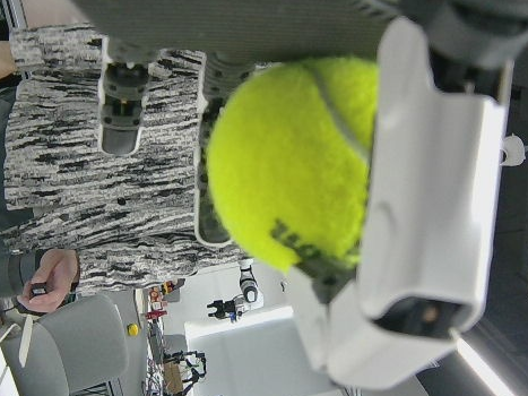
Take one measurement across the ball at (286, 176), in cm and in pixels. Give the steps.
Real size ≈ 4.1 cm
Edges: (277, 268), (298, 62)
Size in pixels = √((298 - 277)² + (268 - 62)²) = 207 px
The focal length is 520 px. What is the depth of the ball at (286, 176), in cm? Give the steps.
Depth = focal length × real size / size in pixels = 520 × 4.1 / 207 = 10.3 cm
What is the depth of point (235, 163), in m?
0.105
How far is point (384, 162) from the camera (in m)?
0.073
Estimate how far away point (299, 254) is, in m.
0.101
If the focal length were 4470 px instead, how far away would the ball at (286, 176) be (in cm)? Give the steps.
Depth = focal length × real size / size in pixels = 4470 × 4.1 / 207 = 88.5 cm
